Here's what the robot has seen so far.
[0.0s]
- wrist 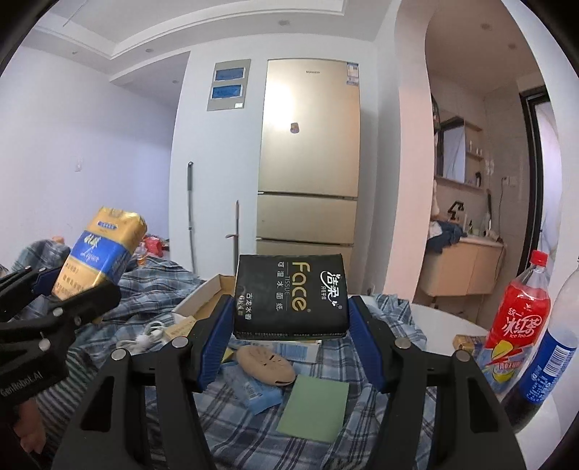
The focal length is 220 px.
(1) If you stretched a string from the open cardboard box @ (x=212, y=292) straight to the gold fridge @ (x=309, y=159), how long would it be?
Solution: ~86.7cm.
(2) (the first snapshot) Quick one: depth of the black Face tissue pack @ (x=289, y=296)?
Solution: ~11.5cm.
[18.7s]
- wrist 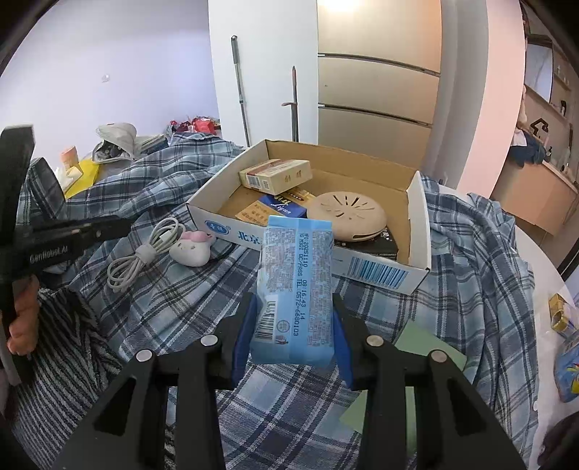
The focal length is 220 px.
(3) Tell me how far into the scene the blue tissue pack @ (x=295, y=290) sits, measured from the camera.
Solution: ~10.7cm.
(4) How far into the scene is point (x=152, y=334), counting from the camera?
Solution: ~15.1cm.
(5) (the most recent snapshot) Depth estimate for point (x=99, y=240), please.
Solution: ~14.0cm.
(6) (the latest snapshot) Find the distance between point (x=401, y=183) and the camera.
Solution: ~28.5cm.
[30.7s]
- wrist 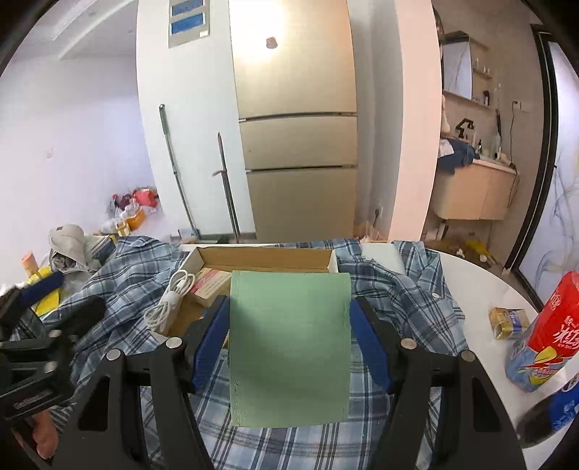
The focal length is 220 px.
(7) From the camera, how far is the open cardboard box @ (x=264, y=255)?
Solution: ~36.6cm.
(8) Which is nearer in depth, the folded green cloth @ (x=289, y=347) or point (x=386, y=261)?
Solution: The folded green cloth @ (x=289, y=347).
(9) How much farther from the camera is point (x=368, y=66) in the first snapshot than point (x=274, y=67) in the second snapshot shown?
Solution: 19.1cm.
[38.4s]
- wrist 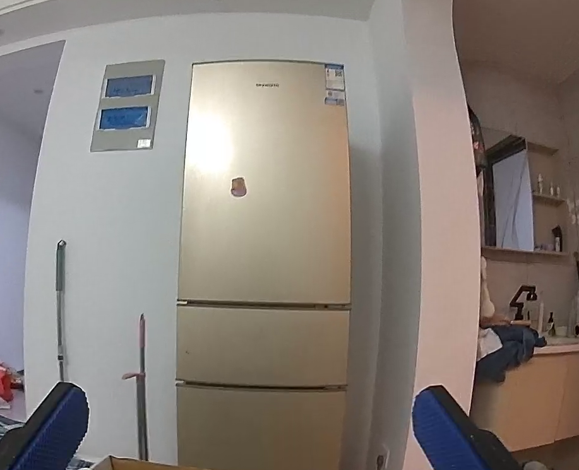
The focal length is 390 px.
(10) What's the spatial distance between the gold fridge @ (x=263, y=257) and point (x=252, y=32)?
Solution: ~134.0cm.
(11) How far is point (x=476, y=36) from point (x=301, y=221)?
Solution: ~148.1cm.
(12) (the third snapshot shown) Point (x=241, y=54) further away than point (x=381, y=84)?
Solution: No.
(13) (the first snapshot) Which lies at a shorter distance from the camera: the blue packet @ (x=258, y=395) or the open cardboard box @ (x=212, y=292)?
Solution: The blue packet.
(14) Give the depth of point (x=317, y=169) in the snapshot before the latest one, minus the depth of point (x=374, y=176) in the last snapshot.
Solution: -79.5cm.
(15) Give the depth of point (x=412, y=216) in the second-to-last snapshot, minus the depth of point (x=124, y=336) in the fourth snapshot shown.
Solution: -40.9cm.
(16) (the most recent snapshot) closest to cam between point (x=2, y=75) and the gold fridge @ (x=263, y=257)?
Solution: The gold fridge @ (x=263, y=257).
